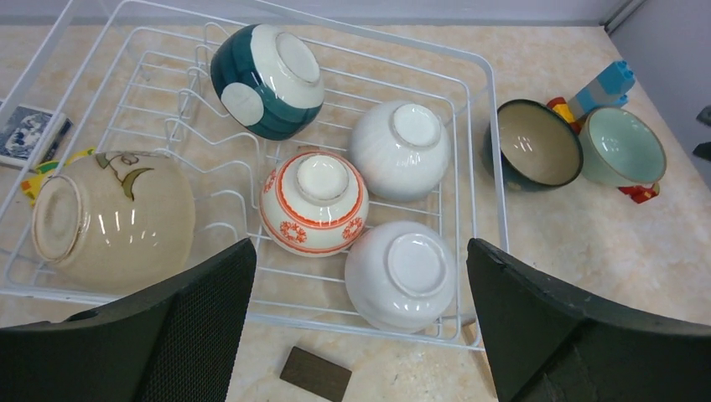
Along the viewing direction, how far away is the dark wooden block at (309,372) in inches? It's roughly 12.9 inches from the lens.
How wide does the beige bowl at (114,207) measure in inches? 4.2 inches or so.
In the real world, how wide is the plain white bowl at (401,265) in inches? 4.0 inches wide.
